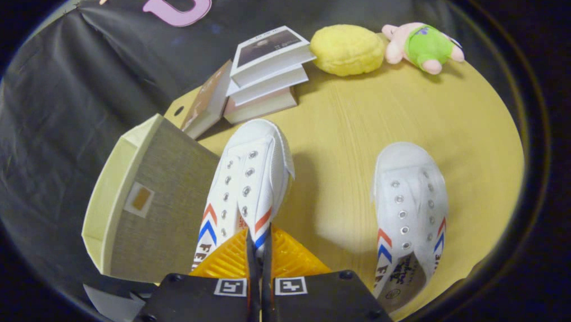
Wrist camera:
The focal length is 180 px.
Next, the distance between the spot at (163,269) and the spot at (281,91). (in centimetres) A rough figure will do.
40 cm
Next, the distance between the spot at (362,208) and the white shoe at (248,173). (in centimetres) A rough figure will do.
16 cm
Next, the distance between the spot at (241,198) and the spot at (151,81). (in centimetres) A rough figure will do.
109 cm
Next, the distance between the spot at (128,173) and the spot at (324,170). (in centimetres) A rough figure will do.
26 cm
Between the white shoe at (248,173) and the spot at (281,91), which is at greater depth?
The spot at (281,91)
Please tell me the depth of the spot at (151,81) as seen from the camera. (in centimetres) A rough figure will do.
75 cm
Need to know if the spot at (362,208) is further from the camera than the spot at (324,170).
Nope
Let me know the depth of the spot at (163,269). (in centimetres) A rough figure will do.
17 cm
